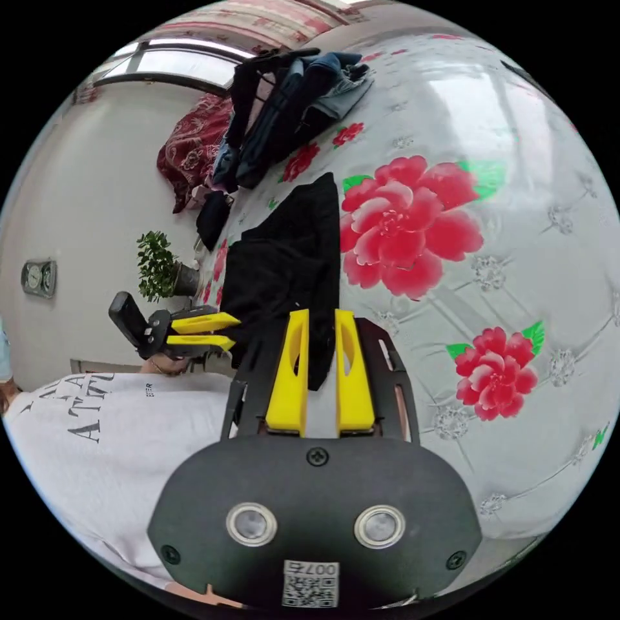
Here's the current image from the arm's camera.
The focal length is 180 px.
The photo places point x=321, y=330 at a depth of 9.6 inches.
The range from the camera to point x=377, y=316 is 7.7 inches.
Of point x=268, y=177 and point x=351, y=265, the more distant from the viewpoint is point x=268, y=177.
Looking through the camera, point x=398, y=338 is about 6.9 inches away.
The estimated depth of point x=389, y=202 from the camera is 7.7 inches.
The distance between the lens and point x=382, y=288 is 7.7 inches.
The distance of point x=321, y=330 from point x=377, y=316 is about 3.1 inches.
